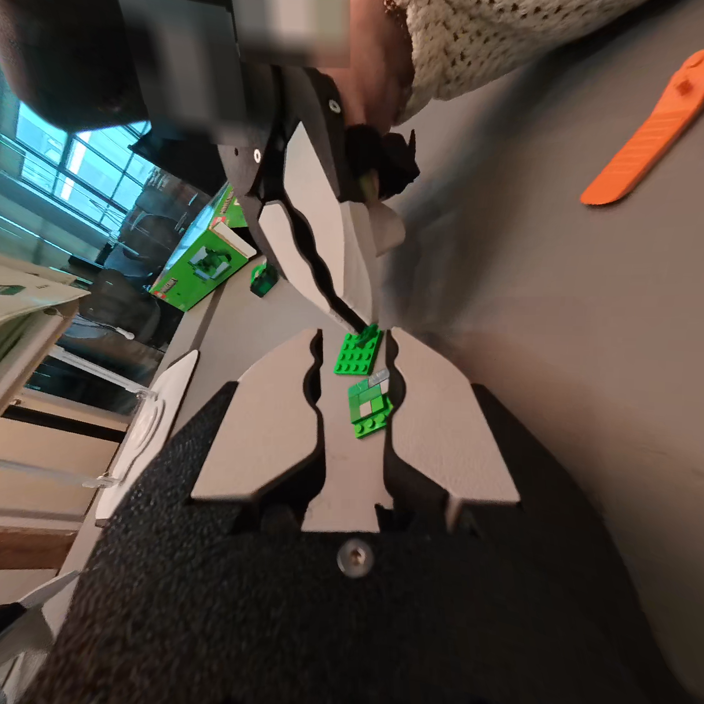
(1) The spot at (503,470): less than 2.9 cm from camera? True or false?
Solution: false
(2) Give the range difference of the spot at (478,140) relative to the spot at (437,431).
Solution: approximately 15 cm
(3) So is the spot at (66,184) further from the camera than 900 cm, would you say? True or false?
Solution: false
